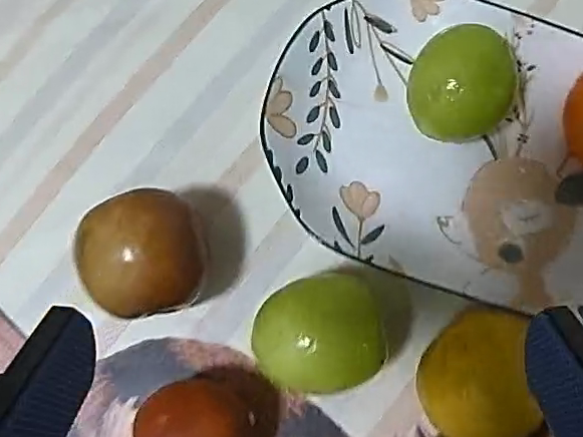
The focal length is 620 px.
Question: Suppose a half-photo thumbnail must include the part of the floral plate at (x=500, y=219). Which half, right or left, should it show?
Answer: Right

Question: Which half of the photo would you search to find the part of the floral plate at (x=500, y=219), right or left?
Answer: Right

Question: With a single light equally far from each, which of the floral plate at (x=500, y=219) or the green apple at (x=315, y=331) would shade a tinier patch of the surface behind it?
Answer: The green apple

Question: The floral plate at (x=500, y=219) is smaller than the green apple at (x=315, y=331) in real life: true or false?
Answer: False

